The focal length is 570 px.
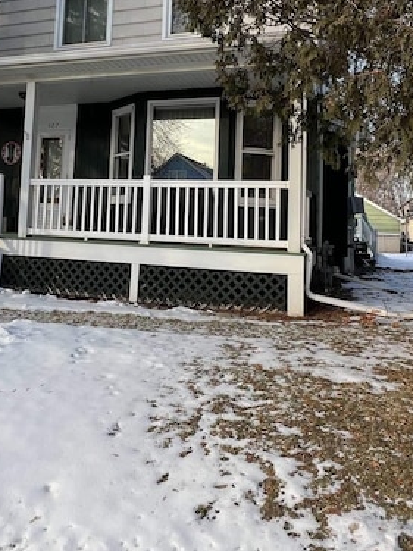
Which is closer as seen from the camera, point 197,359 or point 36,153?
point 197,359

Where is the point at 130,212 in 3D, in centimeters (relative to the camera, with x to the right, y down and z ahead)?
(-126, -107, 907)

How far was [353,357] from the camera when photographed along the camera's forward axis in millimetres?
5325

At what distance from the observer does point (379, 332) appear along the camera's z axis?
6.67 metres

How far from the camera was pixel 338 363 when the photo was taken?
16.6 feet

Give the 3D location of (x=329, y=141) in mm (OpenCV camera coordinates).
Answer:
(1359, -1516, 6220)

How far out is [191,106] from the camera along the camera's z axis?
30.2 ft

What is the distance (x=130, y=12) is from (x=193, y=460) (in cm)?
869

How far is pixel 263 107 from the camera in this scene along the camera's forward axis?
19.1 feet

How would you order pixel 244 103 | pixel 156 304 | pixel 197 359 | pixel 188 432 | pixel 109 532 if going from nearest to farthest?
1. pixel 109 532
2. pixel 188 432
3. pixel 197 359
4. pixel 244 103
5. pixel 156 304

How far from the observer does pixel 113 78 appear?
27.4 ft

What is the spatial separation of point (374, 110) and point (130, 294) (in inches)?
180

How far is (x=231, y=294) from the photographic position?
7983 millimetres

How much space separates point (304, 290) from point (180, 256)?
1738mm

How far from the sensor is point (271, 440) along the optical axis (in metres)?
3.47

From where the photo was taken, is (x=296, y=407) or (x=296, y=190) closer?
(x=296, y=407)

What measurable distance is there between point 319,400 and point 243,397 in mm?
515

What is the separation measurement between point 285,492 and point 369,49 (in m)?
3.36

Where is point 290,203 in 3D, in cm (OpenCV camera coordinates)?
(110, -101, 757)

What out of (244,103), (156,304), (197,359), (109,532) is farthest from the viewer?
(156,304)

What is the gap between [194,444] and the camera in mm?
3396

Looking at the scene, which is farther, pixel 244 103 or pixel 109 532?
pixel 244 103

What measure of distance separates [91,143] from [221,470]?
8345 millimetres
